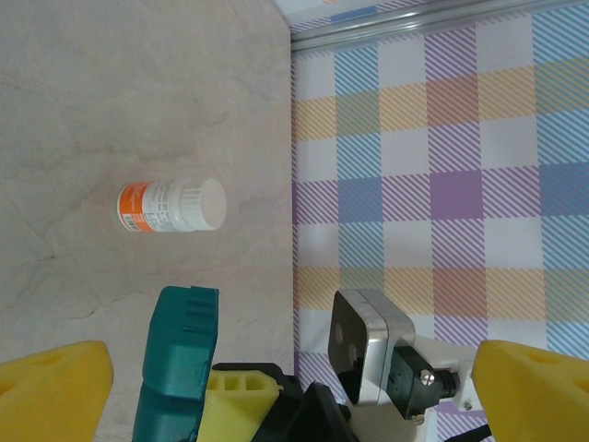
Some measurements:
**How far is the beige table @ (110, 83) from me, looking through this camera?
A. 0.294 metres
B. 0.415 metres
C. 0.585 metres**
A

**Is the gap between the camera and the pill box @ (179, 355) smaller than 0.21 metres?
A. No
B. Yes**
B

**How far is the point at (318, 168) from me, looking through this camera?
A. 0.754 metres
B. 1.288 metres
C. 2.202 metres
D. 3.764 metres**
A

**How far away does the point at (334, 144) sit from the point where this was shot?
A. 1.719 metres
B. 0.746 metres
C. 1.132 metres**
B

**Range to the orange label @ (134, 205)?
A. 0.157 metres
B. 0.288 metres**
B

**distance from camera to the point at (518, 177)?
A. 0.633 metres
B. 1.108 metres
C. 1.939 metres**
A

